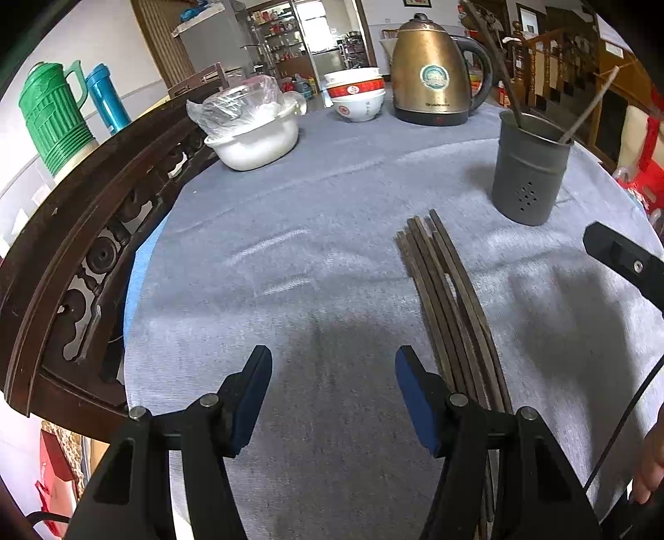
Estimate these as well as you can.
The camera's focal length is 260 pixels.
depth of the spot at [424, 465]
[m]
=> Depth: 0.120 m.
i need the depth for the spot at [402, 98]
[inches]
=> The camera is 14.6 in from the spot at [402, 98].
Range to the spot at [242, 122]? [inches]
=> About 12.8 in.
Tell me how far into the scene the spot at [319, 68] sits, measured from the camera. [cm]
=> Roughly 328.3 cm from the viewpoint.
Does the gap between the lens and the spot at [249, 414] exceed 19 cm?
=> No.
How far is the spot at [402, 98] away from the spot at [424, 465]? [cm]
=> They're about 53.2 cm apart.
